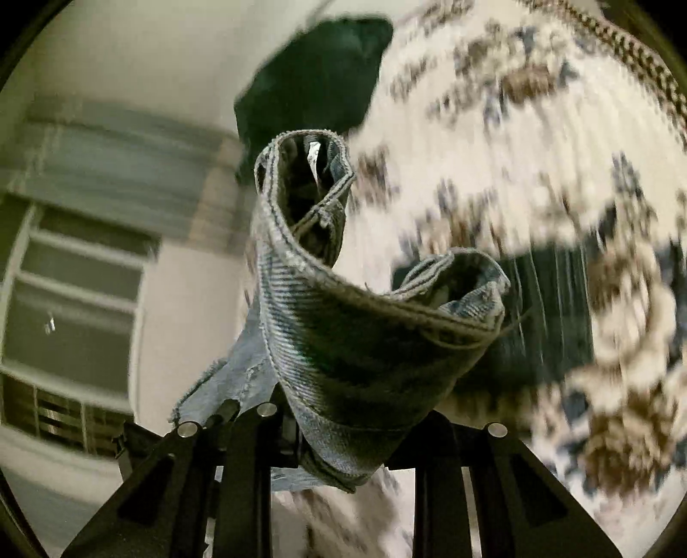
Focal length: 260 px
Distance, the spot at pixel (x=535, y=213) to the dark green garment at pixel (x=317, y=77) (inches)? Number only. 36.8
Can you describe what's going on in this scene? A black gripper is holding a bunched-up piece of blue denim above a surface covered with a cream floral fabric. Dark pieces of cloth lie on the floral fabric, and a window with pale bars is visible off to the left. The view is curved and tilted, as if seen through a wide-angle lens.
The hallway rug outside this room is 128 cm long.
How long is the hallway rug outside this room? The hallway rug is 128 cm long.
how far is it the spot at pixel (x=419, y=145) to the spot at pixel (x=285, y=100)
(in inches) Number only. 27.5
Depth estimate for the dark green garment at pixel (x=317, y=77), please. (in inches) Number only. 30.5
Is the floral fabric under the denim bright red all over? No, it is mostly cream with brown and bluish flowers.
